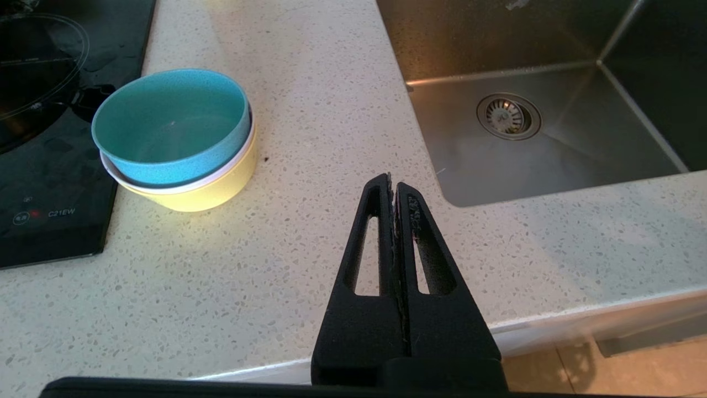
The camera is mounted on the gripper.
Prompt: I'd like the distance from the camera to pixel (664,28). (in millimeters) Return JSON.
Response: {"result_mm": 598}

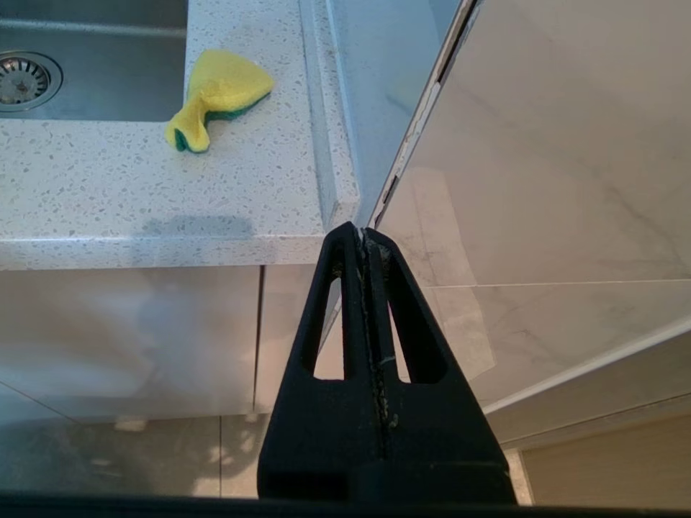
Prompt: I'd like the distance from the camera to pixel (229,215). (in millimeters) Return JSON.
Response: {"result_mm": 290}

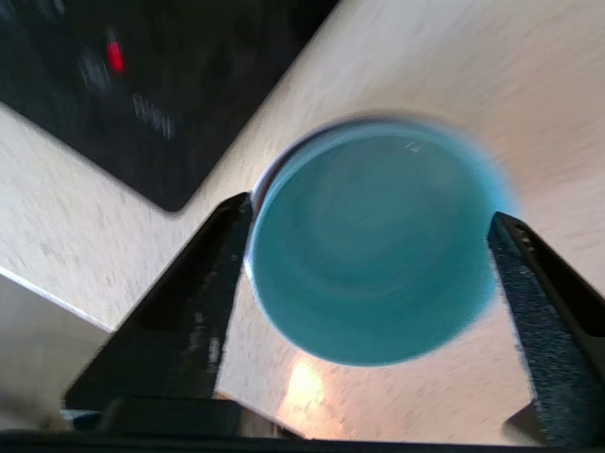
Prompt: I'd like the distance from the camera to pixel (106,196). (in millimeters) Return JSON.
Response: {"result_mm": 239}

